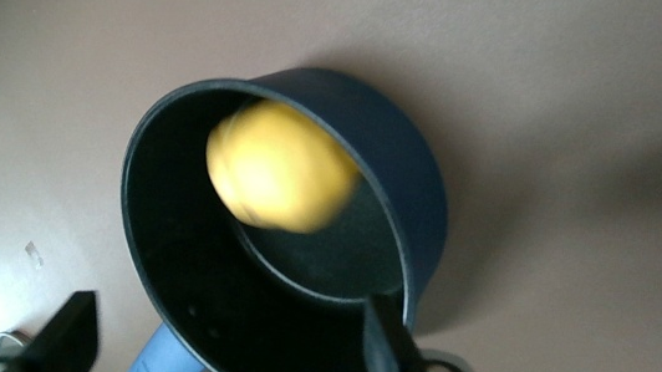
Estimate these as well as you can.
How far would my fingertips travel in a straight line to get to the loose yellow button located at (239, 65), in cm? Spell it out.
not in the image
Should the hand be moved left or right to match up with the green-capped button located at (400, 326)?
no green-capped button in view
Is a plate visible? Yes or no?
no
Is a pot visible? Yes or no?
yes
